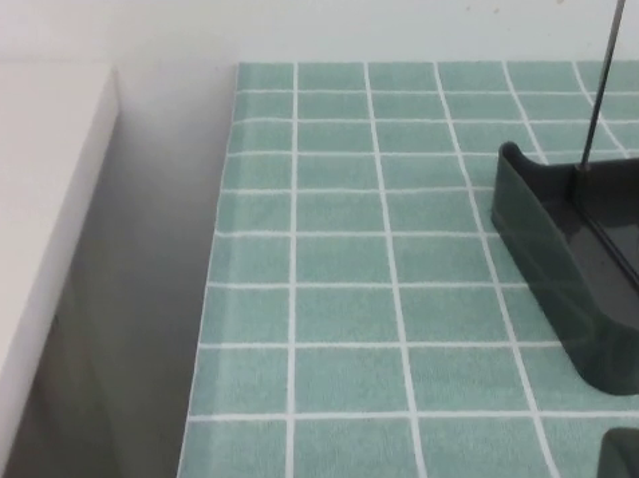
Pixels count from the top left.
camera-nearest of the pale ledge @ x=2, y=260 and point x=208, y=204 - The pale ledge @ x=2, y=260
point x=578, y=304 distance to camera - 14.3 inches
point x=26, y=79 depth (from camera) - 23.5 inches
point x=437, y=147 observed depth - 20.5 inches
